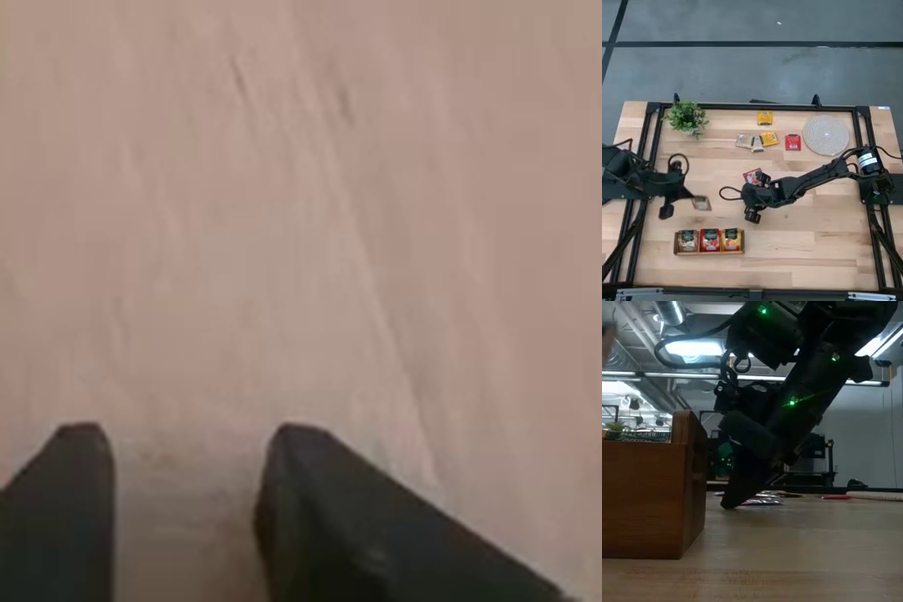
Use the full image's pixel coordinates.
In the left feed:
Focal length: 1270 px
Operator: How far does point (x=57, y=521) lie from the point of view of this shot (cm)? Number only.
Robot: 9
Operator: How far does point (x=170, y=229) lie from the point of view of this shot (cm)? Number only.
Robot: 11
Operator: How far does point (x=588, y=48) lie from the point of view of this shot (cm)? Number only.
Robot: 12
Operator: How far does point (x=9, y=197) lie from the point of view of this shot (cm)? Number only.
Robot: 10
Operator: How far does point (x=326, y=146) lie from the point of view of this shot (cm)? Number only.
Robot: 11
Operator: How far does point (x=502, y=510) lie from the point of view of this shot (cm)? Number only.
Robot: 11
